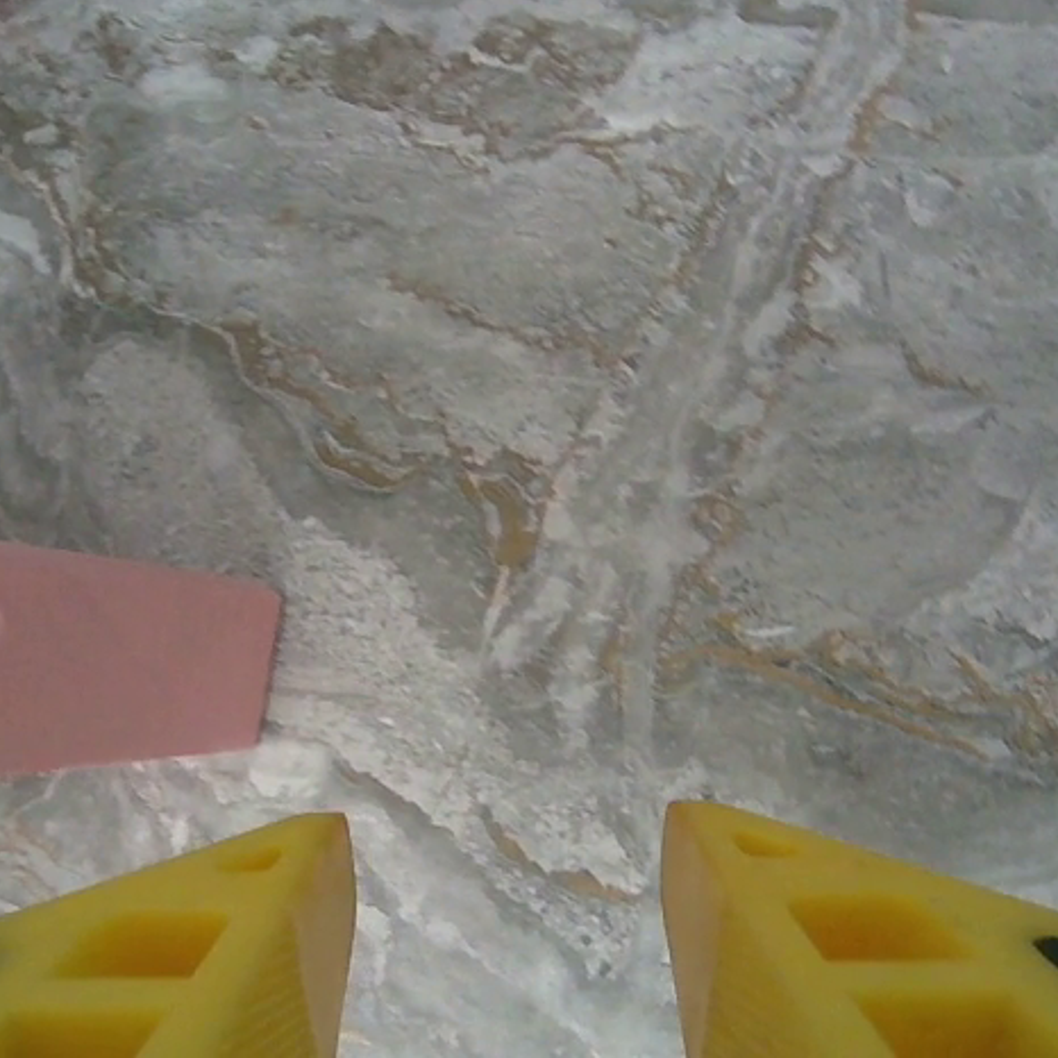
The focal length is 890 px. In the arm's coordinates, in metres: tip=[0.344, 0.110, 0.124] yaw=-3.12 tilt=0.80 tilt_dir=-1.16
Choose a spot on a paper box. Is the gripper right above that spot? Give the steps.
Paper box: at (42, 652)
Going straight down, the gripper lands at: (691, 808)
Gap right in the picture: about -0.104 m
Gap up in the picture: about 0.031 m
Picture right, in the arm's axes = (cos(yaw), sin(yaw)) = (cos(-3.12), sin(-3.12)) = (-1.000, -0.022)
Picture up, in the arm's axes = (-sin(yaw), cos(yaw)) = (0.022, -1.000)
Move = gap right * picture right + gap up * picture up = -0.104 * (-1.000, -0.022) + 0.031 * (0.022, -1.000) = (0.105, -0.029) m
New position = tip + move = (0.344, 0.110) + (0.105, -0.029) = (0.449, 0.081) m
Distance to move = sqrt(0.105^2 + (-0.029)^2) = 0.109 m
Lined up (within 0.02 m)? 0.109 >= 0.02, so no
